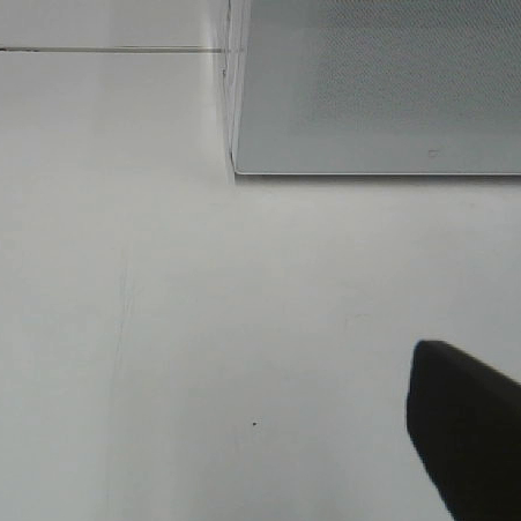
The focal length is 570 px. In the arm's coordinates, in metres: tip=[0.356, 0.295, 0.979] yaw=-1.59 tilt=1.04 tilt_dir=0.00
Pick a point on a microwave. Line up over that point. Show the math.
Microwave: at (345, 87)
Going straight down, the gripper lands: below the picture
Gap right in the picture ≈ 0.125 m
Gap up in the picture ≈ 0.335 m
Picture right, in the arm's axes = (cos(yaw), sin(yaw)) = (cos(-1.59), sin(-1.59)) = (-0.019, -1.000)
Picture up, in the arm's axes = (-sin(yaw), cos(yaw)) = (1.000, -0.019)
Move = gap right * picture right + gap up * picture up = 0.125 * (-0.019, -1.000) + 0.335 * (1.000, -0.019) = (0.333, -0.131) m
New position = tip + move = (0.356, 0.295) + (0.333, -0.131) = (0.689, 0.164) m
Distance to move = sqrt(0.333^2 + (-0.131)^2) = 0.358 m
Lined up already (within 0.02 m)? 0.358 >= 0.02, so no
